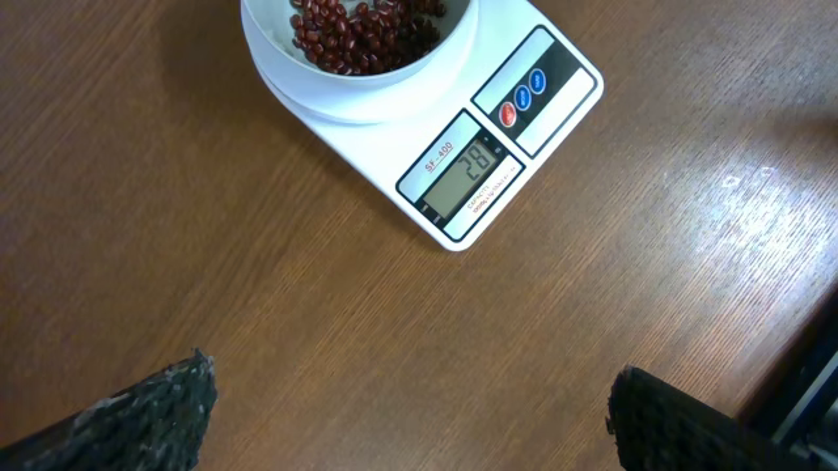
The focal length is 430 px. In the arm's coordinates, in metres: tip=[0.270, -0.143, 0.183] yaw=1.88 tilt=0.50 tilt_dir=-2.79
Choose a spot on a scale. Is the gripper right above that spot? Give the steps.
Scale: pixel (504, 145)
Where the gripper would land: (424, 298)
Offset right in the picture ≈ 0.051 m
Offset up in the picture ≈ 0.099 m
Picture right, in the arm's axes = (cos(yaw), sin(yaw)) = (cos(1.88), sin(1.88)) = (-0.304, 0.953)
Picture up, in the arm's axes = (-sin(yaw), cos(yaw)) = (-0.953, -0.304)
Move = offset right * picture right + offset up * picture up = 0.051 * (-0.304, 0.953) + 0.099 * (-0.953, -0.304) = (-0.110, 0.019) m
New position = tip + move = (0.270, -0.143) + (-0.110, 0.019) = (0.160, -0.124) m
Length of the move = sqrt((-0.110)^2 + 0.019^2) = 0.112 m
Lined up (within 0.02 m)? 0.112 >= 0.02, so no
